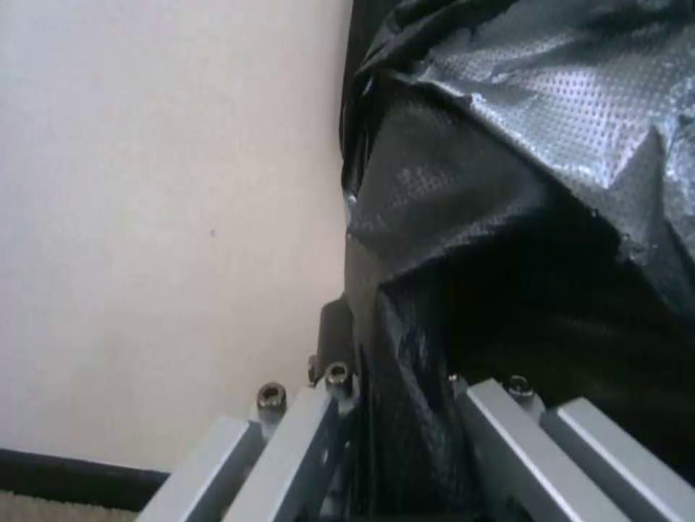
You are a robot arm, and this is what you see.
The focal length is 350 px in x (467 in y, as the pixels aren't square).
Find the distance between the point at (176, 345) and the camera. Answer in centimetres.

38.3cm

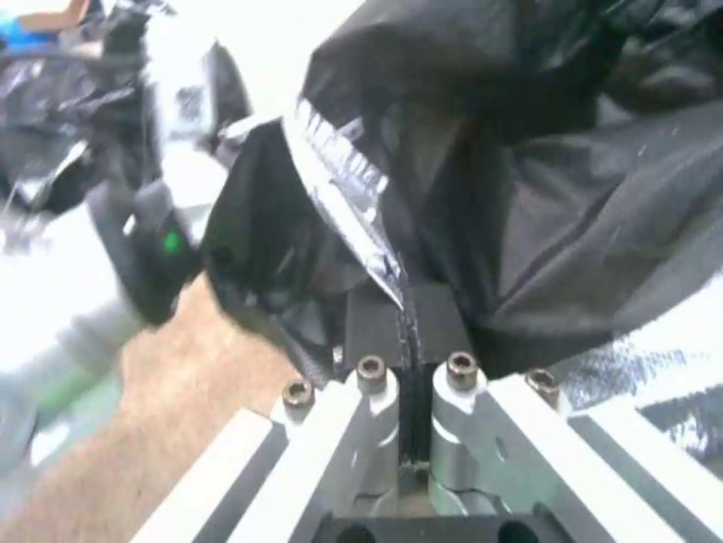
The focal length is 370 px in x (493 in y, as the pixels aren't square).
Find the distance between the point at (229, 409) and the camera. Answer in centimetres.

65.6cm

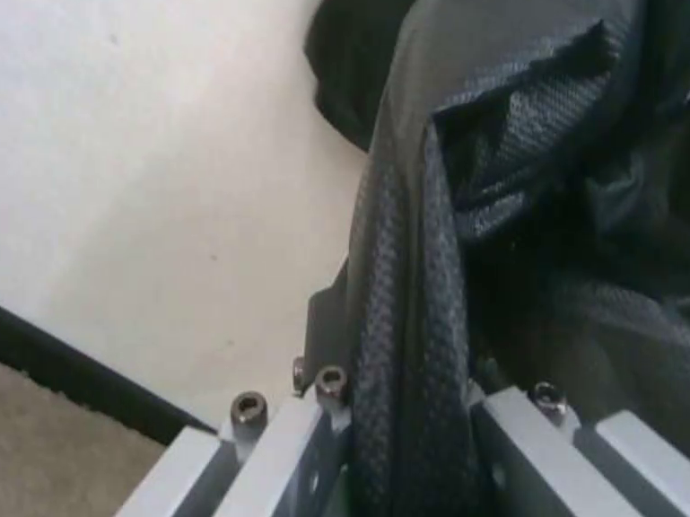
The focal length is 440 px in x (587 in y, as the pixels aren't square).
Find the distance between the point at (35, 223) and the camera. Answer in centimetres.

38.1cm

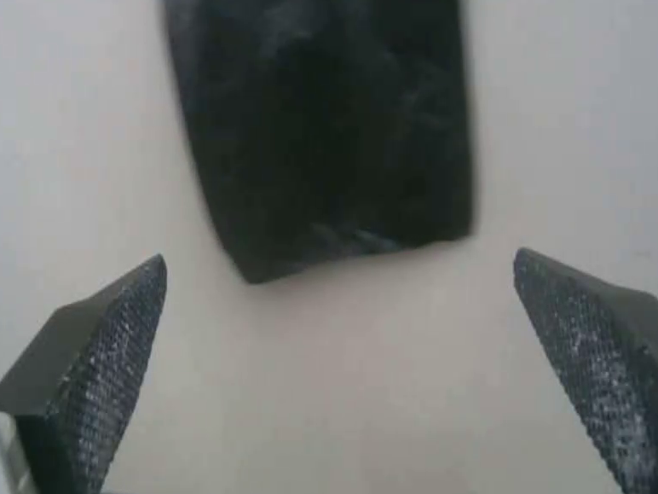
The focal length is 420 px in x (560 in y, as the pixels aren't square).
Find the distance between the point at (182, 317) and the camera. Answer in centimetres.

57.4cm

